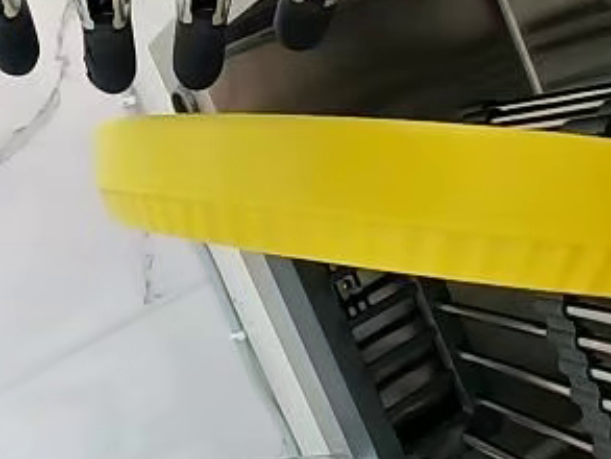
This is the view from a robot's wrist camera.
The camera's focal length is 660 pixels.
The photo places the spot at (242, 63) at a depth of 37.7cm.
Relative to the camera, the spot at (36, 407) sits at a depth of 44.4cm.
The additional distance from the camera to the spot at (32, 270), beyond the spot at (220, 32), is 28.7cm.
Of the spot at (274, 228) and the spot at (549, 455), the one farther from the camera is the spot at (549, 455).
